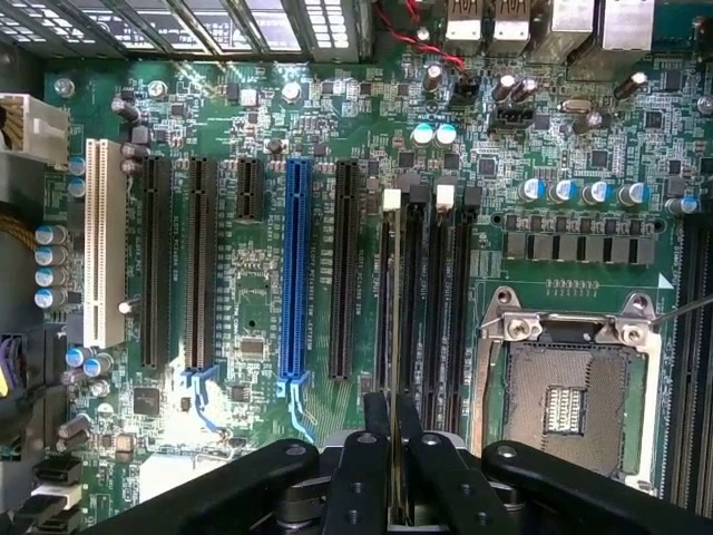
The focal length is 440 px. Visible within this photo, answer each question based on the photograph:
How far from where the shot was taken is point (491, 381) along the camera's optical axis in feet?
0.61

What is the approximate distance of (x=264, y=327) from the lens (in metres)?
0.19

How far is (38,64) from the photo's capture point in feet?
0.62

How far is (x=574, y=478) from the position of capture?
0.298 ft

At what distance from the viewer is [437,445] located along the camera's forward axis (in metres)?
0.11

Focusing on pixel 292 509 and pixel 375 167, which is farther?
pixel 375 167

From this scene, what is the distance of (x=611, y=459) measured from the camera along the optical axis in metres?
0.18

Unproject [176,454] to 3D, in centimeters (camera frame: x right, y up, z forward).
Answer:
(-8.1, -8.2, 19.6)

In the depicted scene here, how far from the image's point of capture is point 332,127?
185mm

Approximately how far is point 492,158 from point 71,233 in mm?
185

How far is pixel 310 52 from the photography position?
0.18 m

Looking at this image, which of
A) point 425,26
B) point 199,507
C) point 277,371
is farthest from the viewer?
point 277,371

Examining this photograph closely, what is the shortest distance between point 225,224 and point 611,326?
168mm

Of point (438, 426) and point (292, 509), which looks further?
point (438, 426)

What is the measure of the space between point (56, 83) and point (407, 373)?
19.7cm

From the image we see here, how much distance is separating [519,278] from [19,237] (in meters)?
0.21

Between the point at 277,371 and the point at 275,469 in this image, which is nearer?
the point at 275,469

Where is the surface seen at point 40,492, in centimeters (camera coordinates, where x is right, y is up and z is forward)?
(-13.9, -9.7, 19.1)

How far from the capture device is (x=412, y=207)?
0.17 m

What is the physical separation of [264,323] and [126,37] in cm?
12.7

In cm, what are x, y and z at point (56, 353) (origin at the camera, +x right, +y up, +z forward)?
(-13.0, -3.5, 18.8)

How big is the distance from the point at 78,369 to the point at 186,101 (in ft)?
0.41

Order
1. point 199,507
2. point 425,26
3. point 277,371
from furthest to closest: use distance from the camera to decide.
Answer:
point 277,371, point 425,26, point 199,507
